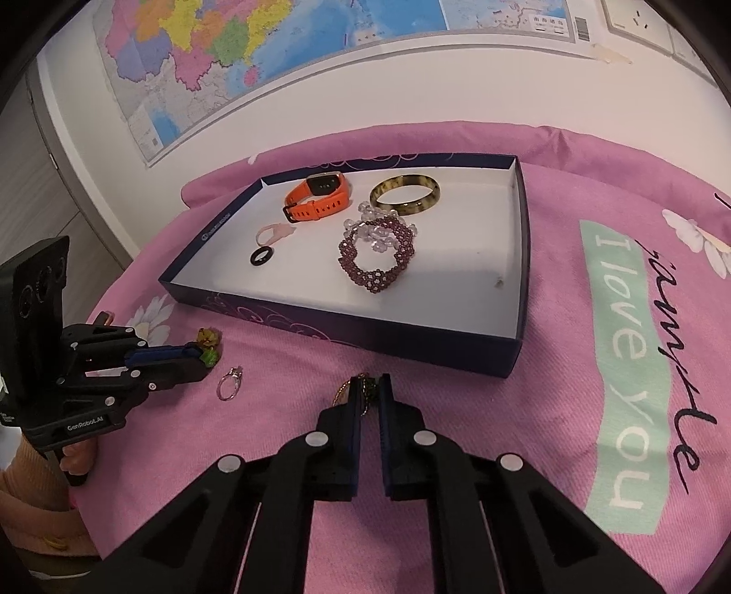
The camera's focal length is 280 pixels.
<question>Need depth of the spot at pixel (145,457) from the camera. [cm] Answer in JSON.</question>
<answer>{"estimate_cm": 13.3}</answer>
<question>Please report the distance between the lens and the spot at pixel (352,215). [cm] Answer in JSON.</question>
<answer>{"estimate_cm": 23.2}</answer>
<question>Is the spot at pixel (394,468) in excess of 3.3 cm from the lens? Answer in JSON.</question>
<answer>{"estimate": true}</answer>
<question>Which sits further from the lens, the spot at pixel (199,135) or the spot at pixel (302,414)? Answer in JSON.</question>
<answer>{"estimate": "spot at pixel (199,135)"}</answer>
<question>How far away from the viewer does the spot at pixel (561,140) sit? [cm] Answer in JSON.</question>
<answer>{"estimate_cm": 19.2}</answer>
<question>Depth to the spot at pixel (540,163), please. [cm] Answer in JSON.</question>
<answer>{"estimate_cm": 22.0}</answer>
